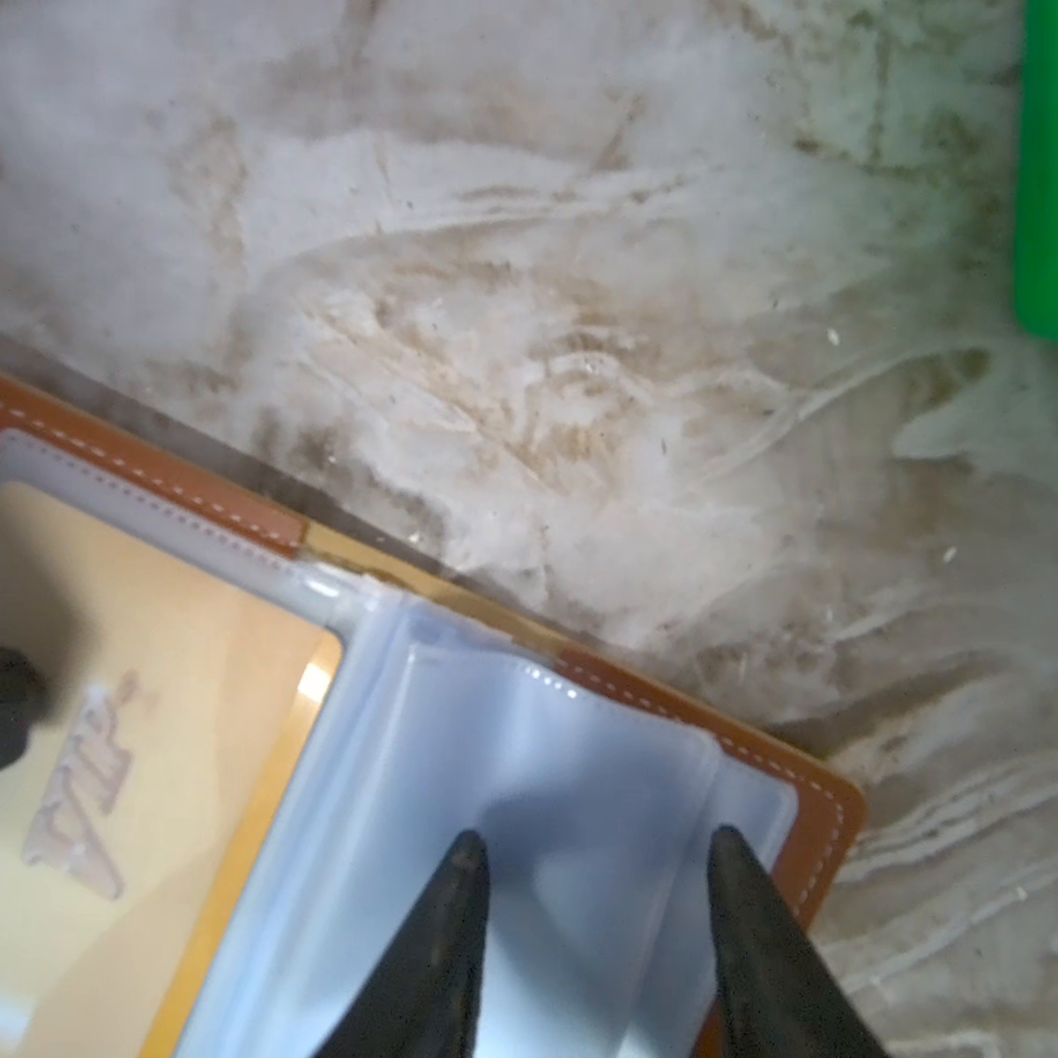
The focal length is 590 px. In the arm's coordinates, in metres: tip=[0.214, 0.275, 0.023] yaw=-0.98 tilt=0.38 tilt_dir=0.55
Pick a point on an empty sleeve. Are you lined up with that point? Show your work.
Empty sleeve: at (592, 761)
Spot straight below the gripper: (595, 862)
Gap right in the picture ≈ 0.001 m
Gap up in the picture ≈ 0.015 m
Picture right, in the arm's axes = (cos(yaw), sin(yaw)) = (cos(-0.98), sin(-0.98)) = (0.557, -0.830)
Picture up, in the arm's axes = (-sin(yaw), cos(yaw)) = (0.830, 0.557)
Move = gap right * picture right + gap up * picture up = 0.001 * (0.557, -0.830) + 0.015 * (0.830, 0.557) = (0.013, 0.008) m
New position = tip + move = (0.214, 0.275) + (0.013, 0.008) = (0.227, 0.283) m
Length of the move = sqrt(0.013^2 + 0.008^2) = 0.015 m
Lined up (within 0.02 m)? 0.015 < 0.02, so yes
